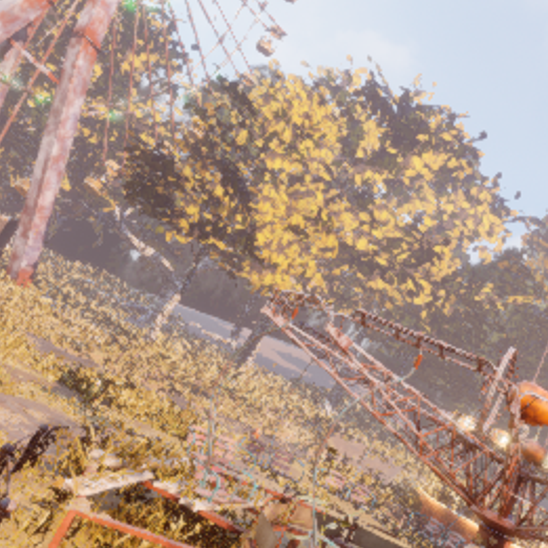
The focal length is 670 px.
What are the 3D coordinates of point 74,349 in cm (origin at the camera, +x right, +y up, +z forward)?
(-949, -348, 3645)

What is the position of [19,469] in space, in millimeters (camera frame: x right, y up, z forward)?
(-3601, -2793, 11157)

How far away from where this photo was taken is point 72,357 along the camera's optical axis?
109 feet

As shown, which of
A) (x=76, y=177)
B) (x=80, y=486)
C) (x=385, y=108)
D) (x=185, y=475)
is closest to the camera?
(x=80, y=486)

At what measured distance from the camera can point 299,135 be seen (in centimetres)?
4190

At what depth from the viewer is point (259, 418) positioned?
45898 millimetres

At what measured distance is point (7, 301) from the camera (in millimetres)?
37871

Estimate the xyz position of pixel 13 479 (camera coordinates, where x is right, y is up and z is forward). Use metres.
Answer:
(-3.54, -2.82, 10.72)

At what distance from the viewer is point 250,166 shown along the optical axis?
47.3 metres

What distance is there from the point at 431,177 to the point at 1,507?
57.7 meters

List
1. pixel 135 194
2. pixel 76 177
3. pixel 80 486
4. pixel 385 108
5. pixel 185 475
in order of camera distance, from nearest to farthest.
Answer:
pixel 80 486
pixel 185 475
pixel 135 194
pixel 385 108
pixel 76 177

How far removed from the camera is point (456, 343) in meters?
69.8

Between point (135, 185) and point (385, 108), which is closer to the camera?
point (135, 185)

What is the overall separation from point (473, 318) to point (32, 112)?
5104 centimetres

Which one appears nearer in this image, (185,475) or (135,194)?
(185,475)

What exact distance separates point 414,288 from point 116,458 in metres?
48.8

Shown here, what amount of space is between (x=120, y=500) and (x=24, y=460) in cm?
201

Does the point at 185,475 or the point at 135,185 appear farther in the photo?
the point at 135,185

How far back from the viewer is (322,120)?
42892 mm

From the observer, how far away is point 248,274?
4432cm

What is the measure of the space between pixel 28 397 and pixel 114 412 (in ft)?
11.2

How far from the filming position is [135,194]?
3778cm

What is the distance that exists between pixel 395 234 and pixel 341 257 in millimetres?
9371
